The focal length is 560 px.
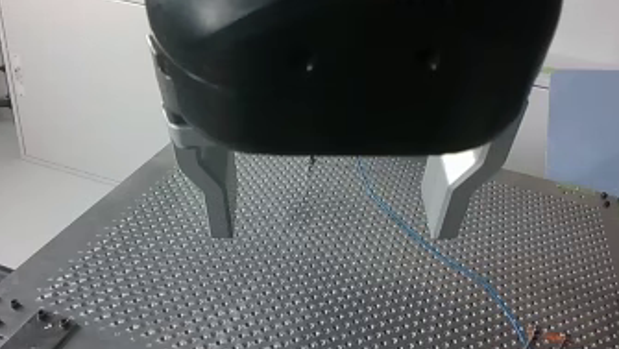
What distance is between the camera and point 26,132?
80.86 inches

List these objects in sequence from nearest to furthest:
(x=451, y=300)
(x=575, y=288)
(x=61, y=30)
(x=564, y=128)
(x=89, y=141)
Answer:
(x=451, y=300) → (x=575, y=288) → (x=564, y=128) → (x=61, y=30) → (x=89, y=141)

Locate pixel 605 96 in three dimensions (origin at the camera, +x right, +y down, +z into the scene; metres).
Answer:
(0.621, -0.162, 1.215)

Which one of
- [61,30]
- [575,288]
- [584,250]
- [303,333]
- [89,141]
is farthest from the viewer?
[89,141]

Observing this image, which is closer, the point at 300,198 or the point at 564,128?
the point at 300,198

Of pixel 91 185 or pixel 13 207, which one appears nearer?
pixel 13 207

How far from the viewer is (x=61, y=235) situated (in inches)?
29.90

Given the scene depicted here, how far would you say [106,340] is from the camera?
61.6cm

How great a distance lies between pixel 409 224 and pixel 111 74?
130.6 cm

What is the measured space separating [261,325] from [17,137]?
6.517ft

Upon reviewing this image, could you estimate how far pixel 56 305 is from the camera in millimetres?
651

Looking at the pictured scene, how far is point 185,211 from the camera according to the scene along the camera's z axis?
2.779 feet

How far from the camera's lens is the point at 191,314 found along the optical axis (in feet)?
2.190

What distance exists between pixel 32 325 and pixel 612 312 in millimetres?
743

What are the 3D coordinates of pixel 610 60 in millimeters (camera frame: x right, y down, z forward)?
(766, -291, 1475)

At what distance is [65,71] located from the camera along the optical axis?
1.882m

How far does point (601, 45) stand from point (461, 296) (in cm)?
100.7

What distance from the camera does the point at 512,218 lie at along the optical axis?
3.128 feet

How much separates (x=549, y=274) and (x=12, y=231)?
161.6 centimetres

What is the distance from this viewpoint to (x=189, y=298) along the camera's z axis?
69.2 centimetres

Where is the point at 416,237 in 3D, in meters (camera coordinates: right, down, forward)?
(0.166, 0.097, 0.871)

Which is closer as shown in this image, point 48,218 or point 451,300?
point 451,300

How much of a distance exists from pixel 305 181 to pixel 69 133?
135.1 cm
